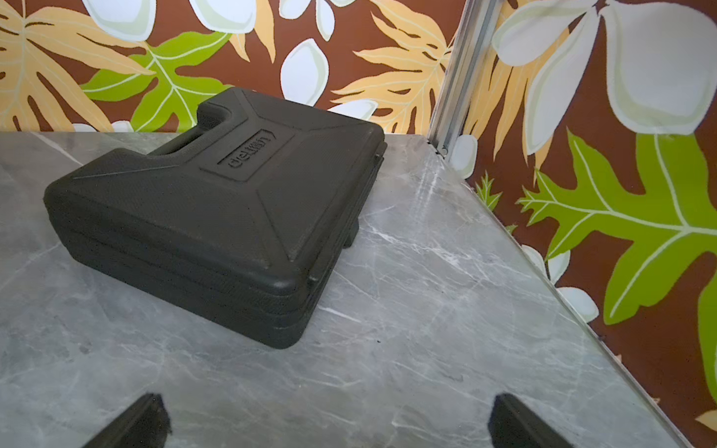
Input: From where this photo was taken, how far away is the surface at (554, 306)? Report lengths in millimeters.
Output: approx. 289 millimeters
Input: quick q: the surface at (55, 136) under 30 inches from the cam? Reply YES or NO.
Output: YES
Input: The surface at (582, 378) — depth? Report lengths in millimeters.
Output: approx. 244 millimeters
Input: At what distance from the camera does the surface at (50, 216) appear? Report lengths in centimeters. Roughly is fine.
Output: approx. 20 centimeters
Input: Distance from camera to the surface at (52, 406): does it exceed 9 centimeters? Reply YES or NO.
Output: YES
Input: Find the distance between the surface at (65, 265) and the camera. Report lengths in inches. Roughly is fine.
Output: approx. 9 inches
